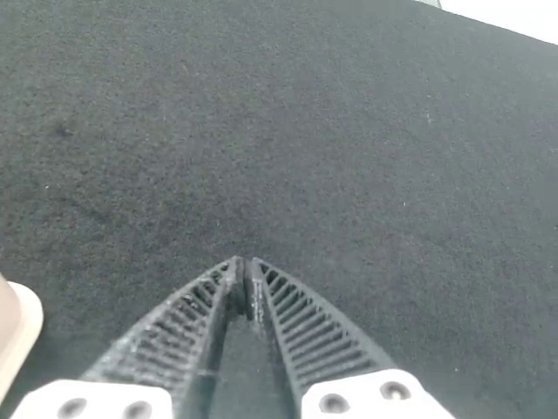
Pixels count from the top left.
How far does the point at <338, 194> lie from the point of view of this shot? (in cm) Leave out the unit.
25.4
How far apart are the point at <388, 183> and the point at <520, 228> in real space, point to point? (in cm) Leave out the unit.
10.1
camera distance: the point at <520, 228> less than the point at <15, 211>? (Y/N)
N
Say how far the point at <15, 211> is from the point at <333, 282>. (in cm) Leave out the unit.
17.6
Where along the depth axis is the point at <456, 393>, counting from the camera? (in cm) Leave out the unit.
20.9
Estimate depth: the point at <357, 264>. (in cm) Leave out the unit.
23.4
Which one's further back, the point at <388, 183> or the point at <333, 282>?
point at <388, 183>
